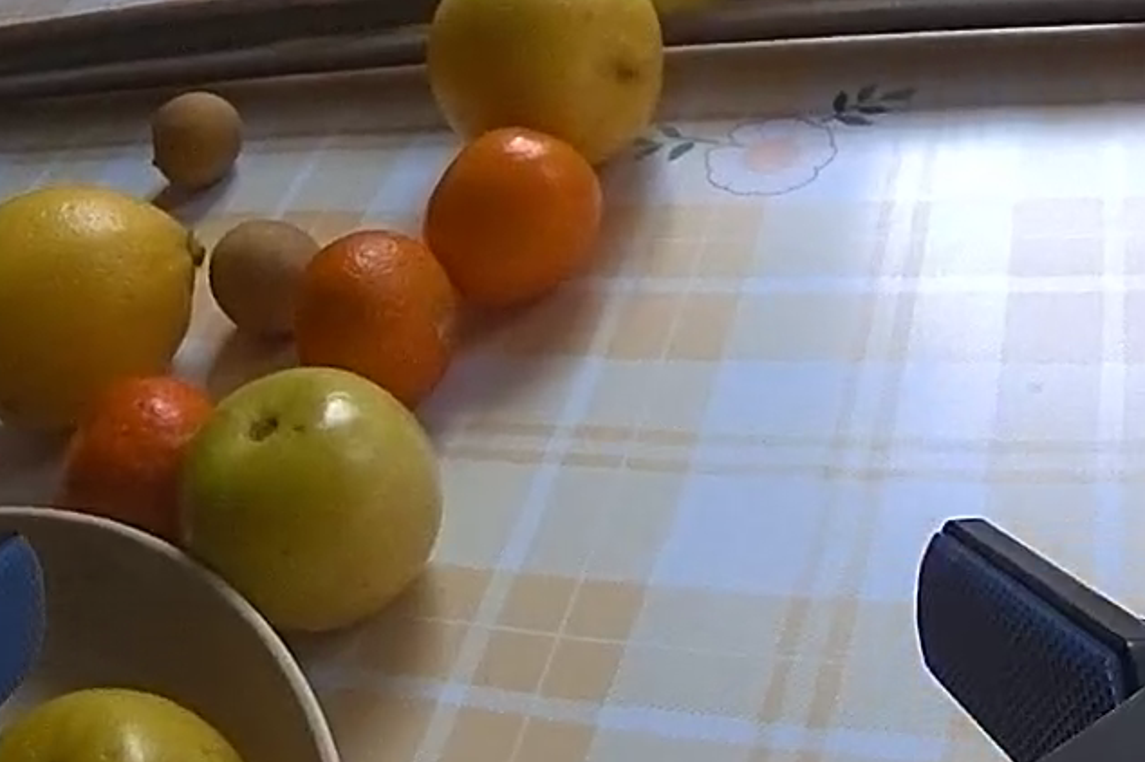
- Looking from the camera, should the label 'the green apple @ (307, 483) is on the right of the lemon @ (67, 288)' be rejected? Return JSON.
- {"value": "no"}
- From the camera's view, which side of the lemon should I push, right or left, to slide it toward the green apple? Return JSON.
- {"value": "left"}
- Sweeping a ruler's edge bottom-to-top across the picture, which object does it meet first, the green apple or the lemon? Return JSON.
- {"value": "the green apple"}
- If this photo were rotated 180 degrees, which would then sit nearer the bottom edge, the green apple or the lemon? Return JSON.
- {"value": "the lemon"}
